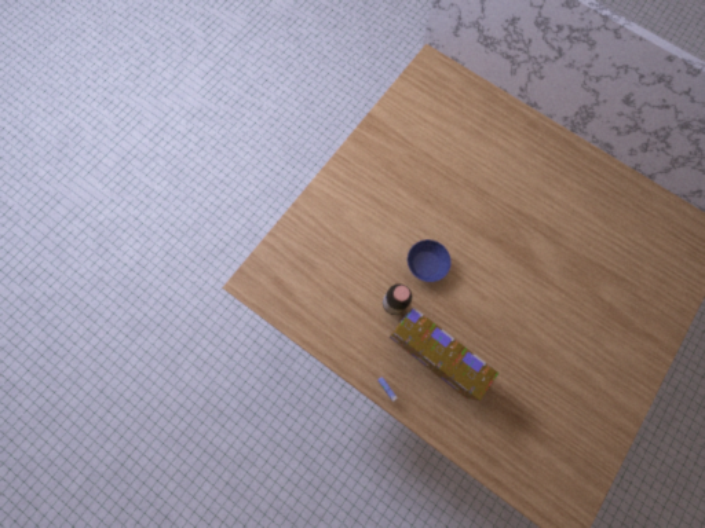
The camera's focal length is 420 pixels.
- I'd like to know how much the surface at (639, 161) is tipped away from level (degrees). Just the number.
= 90
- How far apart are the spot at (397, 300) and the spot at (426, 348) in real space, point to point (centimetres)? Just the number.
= 11.1
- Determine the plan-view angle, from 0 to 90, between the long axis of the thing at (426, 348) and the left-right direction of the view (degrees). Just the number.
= 39
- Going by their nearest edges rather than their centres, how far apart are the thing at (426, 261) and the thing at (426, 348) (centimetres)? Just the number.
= 7.7
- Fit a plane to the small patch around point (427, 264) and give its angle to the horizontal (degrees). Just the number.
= 0
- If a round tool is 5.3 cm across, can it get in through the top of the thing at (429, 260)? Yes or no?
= Yes.
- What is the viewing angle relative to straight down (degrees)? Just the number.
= 15
